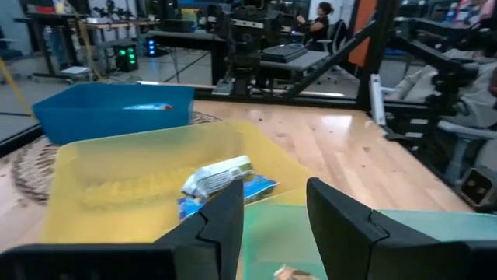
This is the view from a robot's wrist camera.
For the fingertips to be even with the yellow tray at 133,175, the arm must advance 22.9 cm.
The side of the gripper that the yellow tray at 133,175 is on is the left.
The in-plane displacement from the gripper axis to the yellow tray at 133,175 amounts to 18.2 cm to the left and 11.4 cm down.
